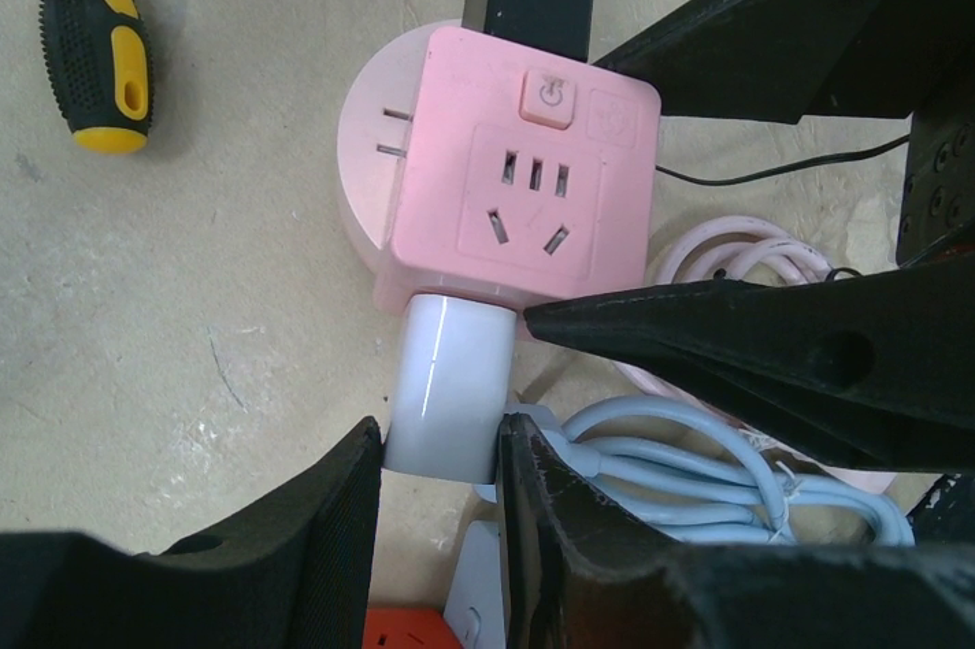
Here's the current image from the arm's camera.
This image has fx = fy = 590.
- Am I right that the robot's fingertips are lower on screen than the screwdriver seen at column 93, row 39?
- Yes.
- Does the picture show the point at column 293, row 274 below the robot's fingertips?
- No.
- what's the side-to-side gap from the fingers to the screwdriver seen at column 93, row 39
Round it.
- Probably 11 centimeters left.
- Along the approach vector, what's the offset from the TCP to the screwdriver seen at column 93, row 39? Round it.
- Estimated 10 centimeters.
